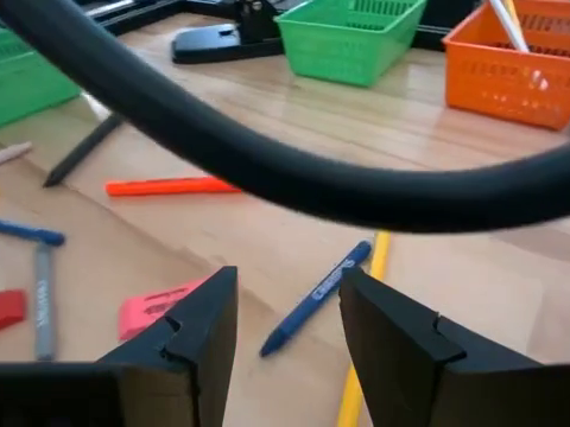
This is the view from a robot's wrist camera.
Is the pink eraser at pixel (x=145, y=307) located on the left relative to the gripper in this image?
Yes

What is the forward (approach-axis) distance from the jaw tips to the orange bin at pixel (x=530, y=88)? Round it.
About 21 cm

Is the blue crayon at pixel (x=309, y=306) inside 17 cm of the manipulator's finger tips?
Yes

My hand camera: how far up or down to the orange bin from my aim? Round it.
4 cm up

sideways move needed to align with the orange bin? Round it.
19 cm right

